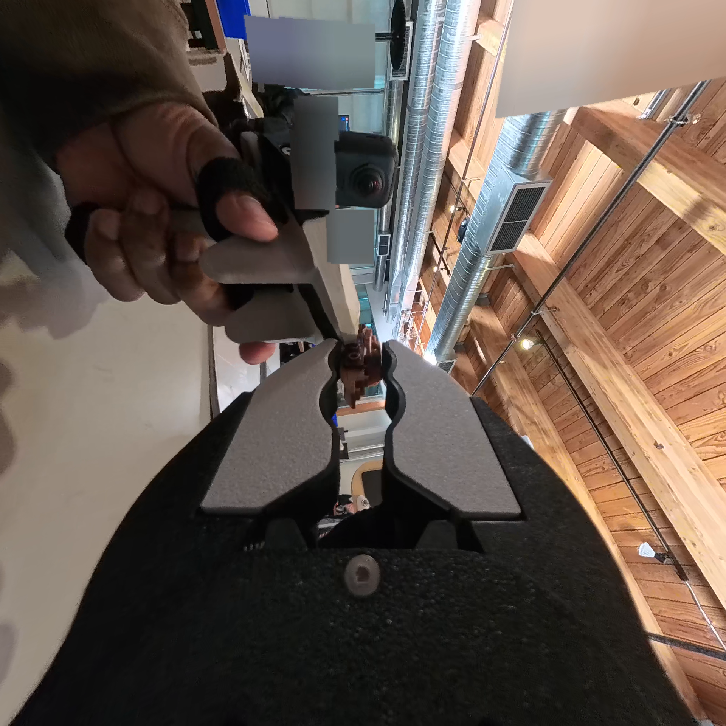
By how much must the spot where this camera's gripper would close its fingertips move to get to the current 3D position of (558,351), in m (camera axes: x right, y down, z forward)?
(2.169, -0.123, 3.231)

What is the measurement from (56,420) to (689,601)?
3.952m

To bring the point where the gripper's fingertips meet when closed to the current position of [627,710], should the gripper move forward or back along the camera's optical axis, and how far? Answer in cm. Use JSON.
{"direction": "back", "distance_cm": 10.6}

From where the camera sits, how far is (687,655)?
96.24 inches

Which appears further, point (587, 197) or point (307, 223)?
point (587, 197)

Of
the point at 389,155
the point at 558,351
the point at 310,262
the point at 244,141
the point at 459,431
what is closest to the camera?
the point at 459,431

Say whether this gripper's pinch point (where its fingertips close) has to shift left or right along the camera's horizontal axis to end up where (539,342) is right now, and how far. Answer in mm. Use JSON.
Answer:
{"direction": "right", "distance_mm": 2018}

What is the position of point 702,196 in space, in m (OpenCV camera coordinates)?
(1.812, -0.887, 1.626)

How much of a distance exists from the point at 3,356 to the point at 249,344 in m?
0.098

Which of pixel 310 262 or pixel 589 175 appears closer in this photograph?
pixel 310 262

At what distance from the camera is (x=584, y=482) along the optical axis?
10.719 feet

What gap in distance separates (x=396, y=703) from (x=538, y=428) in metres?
4.162

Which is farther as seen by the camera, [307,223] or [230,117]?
[230,117]

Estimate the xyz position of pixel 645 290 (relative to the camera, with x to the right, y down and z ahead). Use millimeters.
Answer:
(2185, -558, 2358)

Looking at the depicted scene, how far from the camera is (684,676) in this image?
2.480 metres

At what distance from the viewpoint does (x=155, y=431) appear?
0.749 ft

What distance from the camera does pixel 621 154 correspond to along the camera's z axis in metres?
2.031

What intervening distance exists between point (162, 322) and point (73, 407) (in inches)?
4.46

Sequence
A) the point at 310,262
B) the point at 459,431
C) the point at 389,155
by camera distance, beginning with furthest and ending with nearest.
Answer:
1. the point at 389,155
2. the point at 310,262
3. the point at 459,431

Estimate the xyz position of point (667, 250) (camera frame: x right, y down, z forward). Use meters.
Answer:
(2.162, -0.802, 2.165)

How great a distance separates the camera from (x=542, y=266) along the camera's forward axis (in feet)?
10.406

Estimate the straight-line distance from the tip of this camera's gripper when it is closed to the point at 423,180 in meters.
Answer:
5.489

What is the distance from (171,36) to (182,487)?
0.217 metres

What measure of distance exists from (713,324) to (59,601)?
10.009ft

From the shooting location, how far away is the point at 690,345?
2.122 meters

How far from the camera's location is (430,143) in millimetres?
4333

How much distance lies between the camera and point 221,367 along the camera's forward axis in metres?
0.365
